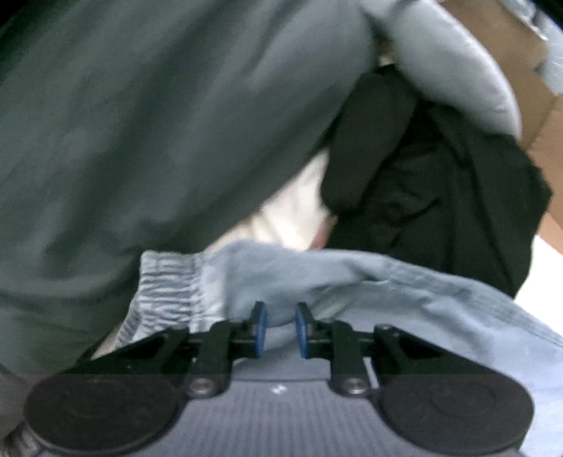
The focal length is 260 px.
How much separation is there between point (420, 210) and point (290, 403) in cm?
19.0

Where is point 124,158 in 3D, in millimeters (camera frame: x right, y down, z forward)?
(-93, -51, 128)

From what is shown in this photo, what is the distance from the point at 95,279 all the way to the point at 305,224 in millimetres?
179

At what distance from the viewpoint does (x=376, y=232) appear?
7.87 inches

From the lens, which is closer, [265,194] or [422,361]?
[422,361]

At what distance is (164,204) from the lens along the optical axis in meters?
0.166

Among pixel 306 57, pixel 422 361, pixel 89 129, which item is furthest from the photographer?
pixel 306 57

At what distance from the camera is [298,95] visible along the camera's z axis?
15.8 centimetres

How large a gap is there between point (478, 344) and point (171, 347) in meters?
0.211

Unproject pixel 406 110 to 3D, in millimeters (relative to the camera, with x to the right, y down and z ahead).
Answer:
(114, -121, 195)

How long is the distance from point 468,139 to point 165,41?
24.7 cm

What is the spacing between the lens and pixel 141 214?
159mm

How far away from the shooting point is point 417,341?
7.9cm

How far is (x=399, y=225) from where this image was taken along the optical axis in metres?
0.199

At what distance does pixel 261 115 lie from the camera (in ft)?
0.508

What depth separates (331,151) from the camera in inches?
7.90

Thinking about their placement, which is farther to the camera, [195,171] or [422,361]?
[195,171]
